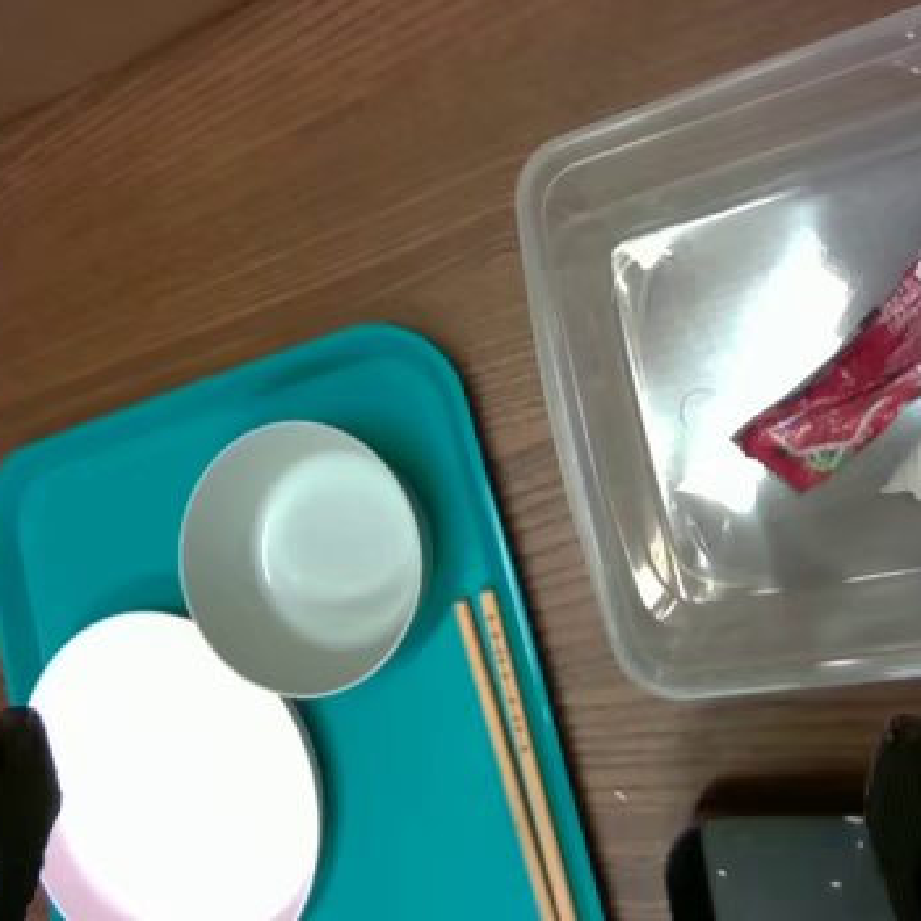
Tell me if the white bowl at [297, 539] is further right than the fingers. Return JSON.
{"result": false}

Moving forward 0.4 meters along where it's aimed, does the hand stay short of the white bowl at [297, 539]? Return JSON.
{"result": false}

